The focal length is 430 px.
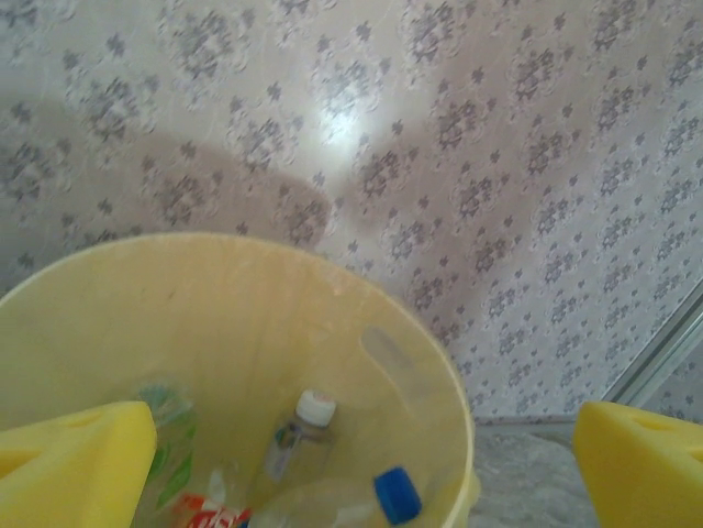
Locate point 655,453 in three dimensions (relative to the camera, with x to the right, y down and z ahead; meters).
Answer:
(0.048, 0.030, 0.068)

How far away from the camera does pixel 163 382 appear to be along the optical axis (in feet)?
1.207

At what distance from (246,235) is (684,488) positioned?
0.390 m

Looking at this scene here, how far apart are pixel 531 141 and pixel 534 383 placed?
424 mm

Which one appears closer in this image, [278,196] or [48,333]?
[48,333]

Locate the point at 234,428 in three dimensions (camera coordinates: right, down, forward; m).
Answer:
(-0.116, 0.155, 0.407)

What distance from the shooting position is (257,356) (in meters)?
0.392

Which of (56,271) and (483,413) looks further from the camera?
(483,413)

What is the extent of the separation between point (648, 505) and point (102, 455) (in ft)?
0.310

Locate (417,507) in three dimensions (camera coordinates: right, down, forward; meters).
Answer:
(0.034, 0.133, 0.235)

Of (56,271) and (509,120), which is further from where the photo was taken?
(509,120)

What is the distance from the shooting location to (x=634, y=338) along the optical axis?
2.327 feet

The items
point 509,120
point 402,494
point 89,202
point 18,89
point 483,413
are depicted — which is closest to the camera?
point 402,494

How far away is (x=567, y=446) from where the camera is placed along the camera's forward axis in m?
0.719

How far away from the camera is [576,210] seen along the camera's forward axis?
0.516m

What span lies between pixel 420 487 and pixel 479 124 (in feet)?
1.070

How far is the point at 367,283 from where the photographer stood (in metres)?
0.348

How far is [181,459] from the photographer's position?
1.186 ft

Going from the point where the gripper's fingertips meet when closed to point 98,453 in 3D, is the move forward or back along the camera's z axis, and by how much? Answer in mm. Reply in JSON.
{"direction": "back", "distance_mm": 17}

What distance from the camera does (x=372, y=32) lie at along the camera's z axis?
0.349 meters

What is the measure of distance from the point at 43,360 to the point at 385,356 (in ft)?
0.749

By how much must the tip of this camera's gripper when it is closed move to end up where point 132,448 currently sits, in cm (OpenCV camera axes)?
(-4.7, 0.2, -0.7)

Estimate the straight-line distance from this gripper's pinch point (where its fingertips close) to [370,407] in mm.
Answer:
273

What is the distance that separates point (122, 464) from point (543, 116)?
0.462 m

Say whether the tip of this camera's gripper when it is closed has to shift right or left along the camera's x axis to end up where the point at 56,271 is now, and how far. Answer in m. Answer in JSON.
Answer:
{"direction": "left", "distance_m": 0.176}

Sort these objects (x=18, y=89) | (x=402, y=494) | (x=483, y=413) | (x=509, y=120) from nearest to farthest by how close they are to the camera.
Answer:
(x=402, y=494), (x=18, y=89), (x=509, y=120), (x=483, y=413)

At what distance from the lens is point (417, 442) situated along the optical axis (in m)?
0.295
